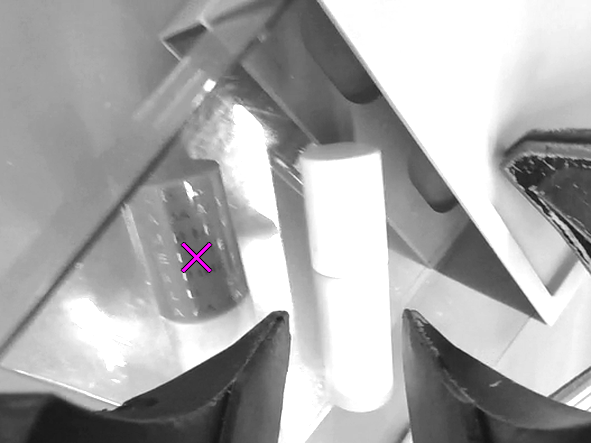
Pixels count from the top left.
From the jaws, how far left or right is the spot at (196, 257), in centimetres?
4.7 cm left
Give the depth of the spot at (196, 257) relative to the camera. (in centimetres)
approximately 13.9 cm
